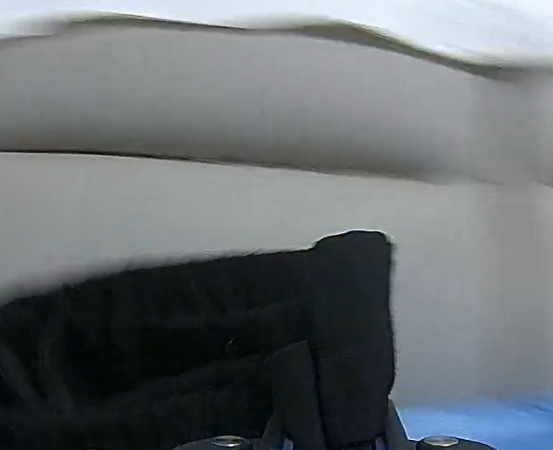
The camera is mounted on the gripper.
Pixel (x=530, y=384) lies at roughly 22.9 in from the camera.
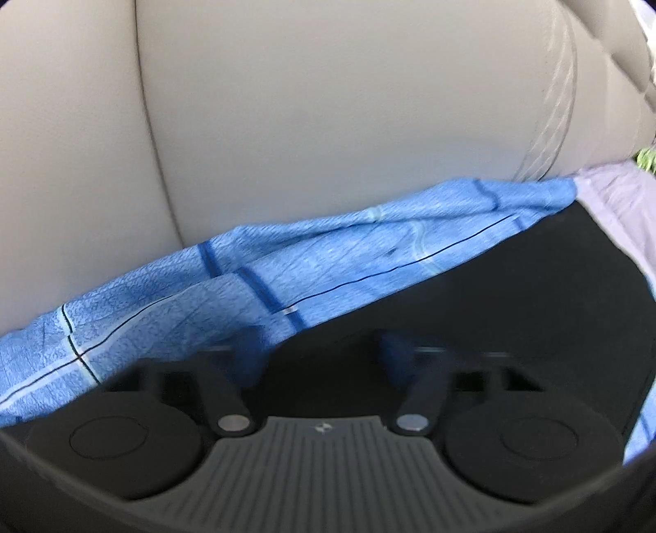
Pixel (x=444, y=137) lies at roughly 7.8 in from the camera.
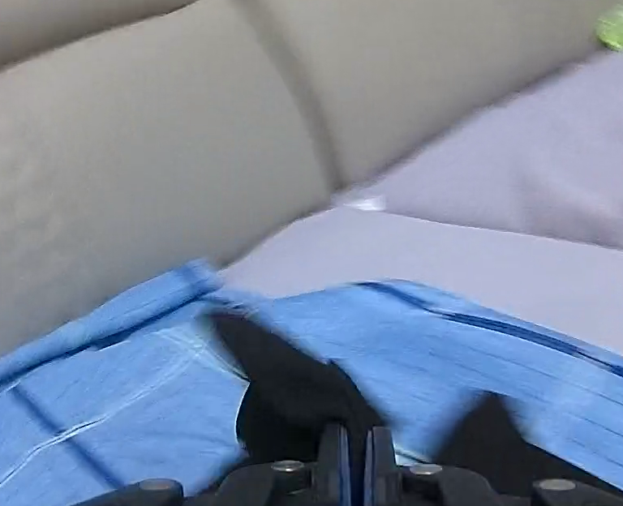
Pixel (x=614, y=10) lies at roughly 41.5 in from the camera.
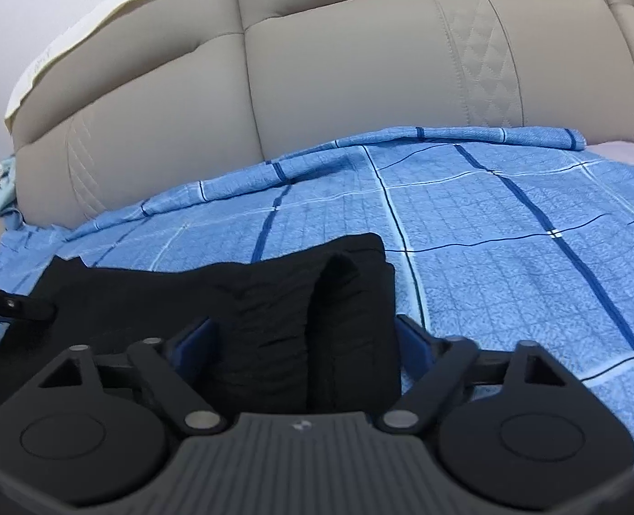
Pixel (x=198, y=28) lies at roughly 17.1 in from the camera.
